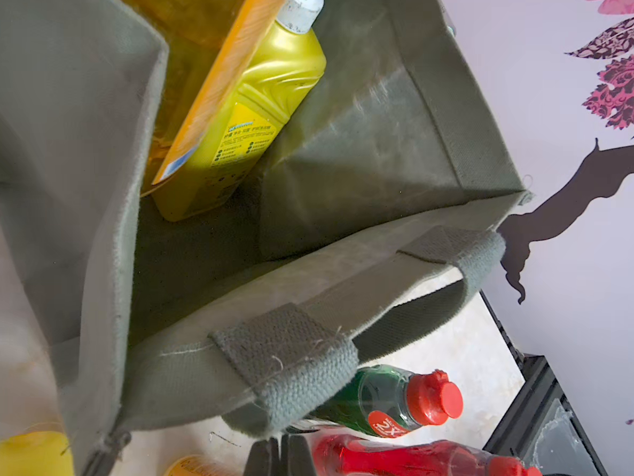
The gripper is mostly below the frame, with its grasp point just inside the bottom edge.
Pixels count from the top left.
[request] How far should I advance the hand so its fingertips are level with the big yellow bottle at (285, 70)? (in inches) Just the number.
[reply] 8
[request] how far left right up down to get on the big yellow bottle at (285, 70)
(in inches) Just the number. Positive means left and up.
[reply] [0, 3]
